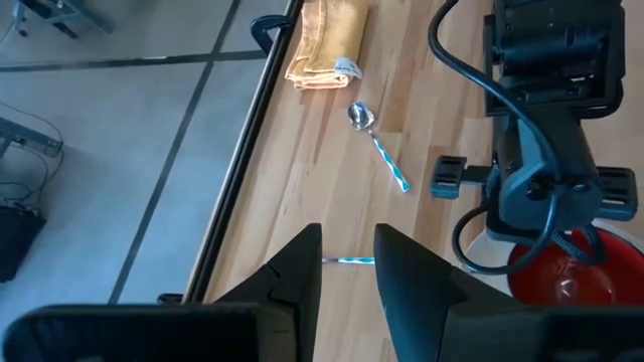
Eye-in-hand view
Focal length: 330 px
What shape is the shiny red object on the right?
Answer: Round, like a bowl
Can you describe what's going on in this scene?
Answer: A dark gripper is held over a wooden tabletop, where a folded yellowish-orange cloth and utensils with blue and white handles are lying. On the right, a black robotic arm with thick cables partly covers a shiny red, bowl-like object. Beyond the table's edge is a grey tiled floor with some cables and equipment on it.
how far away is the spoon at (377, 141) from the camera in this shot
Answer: 20.4 inches.
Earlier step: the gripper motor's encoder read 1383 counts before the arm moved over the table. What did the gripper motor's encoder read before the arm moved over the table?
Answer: 1383 counts
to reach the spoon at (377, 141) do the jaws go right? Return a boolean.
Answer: True
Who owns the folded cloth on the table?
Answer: I can't tell from the photo who owns the cloth.
